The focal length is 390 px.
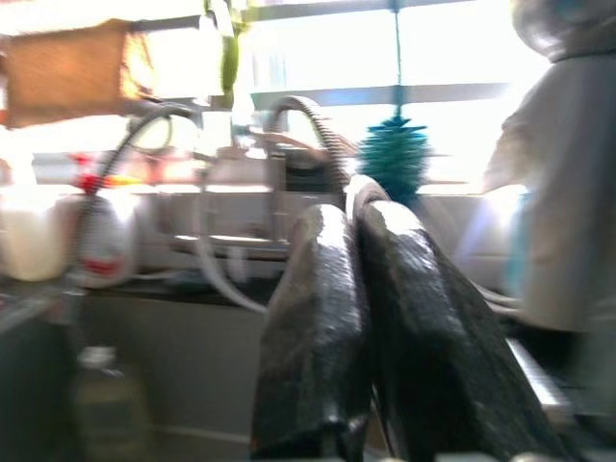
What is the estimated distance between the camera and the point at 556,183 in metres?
0.320

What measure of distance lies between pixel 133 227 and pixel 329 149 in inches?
14.30

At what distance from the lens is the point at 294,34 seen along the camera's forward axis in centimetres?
56.3

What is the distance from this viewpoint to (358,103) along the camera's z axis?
55.5 centimetres

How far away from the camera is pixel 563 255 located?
321 mm

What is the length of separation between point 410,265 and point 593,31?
34.6 cm

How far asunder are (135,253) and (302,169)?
0.285m

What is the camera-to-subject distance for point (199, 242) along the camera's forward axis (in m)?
0.511

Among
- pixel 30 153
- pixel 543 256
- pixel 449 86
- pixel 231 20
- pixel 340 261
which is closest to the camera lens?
pixel 340 261

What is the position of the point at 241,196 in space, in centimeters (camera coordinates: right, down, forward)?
(-9.2, -4.0, 54.1)

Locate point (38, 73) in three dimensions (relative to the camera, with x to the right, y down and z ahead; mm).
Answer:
(-409, -231, 581)

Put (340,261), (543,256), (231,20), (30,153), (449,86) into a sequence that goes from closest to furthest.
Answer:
(340,261)
(543,256)
(231,20)
(449,86)
(30,153)

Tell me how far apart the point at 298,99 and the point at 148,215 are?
32.4 cm

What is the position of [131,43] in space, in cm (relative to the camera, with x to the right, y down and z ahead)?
(-25.5, -26.4, 55.4)

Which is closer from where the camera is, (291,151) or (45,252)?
(291,151)

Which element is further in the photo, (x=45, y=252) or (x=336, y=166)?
(x=45, y=252)

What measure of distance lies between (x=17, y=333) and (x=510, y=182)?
2.024 feet

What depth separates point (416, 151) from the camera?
0.307m

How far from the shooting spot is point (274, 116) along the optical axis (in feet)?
1.496

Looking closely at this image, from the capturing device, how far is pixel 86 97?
1.879 ft

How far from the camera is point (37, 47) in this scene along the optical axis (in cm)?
57.6

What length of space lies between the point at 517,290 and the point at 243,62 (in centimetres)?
38.3

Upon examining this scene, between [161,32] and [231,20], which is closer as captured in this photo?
[231,20]
